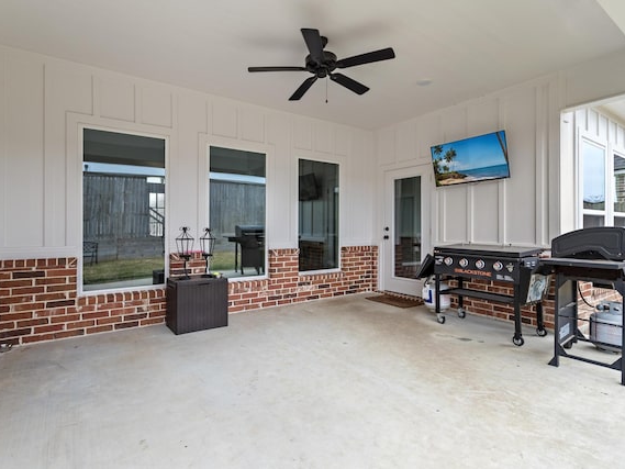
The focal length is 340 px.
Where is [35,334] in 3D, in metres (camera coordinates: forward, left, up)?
(3.65, 2.95, -1.06)

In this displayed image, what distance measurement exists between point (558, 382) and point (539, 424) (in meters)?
0.79

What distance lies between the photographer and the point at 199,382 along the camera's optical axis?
2.75 meters

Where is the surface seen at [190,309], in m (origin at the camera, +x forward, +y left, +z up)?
(4.07, 1.44, -0.88)

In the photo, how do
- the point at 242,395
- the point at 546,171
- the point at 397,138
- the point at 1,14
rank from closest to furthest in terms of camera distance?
the point at 242,395, the point at 1,14, the point at 546,171, the point at 397,138

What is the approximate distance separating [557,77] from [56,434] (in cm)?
574

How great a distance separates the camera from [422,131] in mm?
5642

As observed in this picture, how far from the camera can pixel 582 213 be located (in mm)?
4322

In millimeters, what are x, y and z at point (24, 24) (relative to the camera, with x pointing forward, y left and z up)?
(3137, 2635, 1920)

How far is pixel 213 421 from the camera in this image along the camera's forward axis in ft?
7.26

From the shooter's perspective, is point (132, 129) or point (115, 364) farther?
point (132, 129)

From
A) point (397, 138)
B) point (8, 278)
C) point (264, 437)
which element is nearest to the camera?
point (264, 437)

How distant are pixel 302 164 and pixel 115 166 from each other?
277cm

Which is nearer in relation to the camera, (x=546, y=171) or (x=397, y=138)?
(x=546, y=171)

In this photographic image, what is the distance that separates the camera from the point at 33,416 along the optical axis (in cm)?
226

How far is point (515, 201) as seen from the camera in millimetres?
4502

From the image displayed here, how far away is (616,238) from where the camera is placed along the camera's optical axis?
287 centimetres

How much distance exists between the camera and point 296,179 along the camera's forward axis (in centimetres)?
565

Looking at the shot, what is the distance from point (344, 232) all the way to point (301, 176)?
1.29 m

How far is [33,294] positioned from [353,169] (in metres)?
4.95

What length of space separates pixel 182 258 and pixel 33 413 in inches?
94.0

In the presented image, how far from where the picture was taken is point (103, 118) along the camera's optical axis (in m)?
4.04
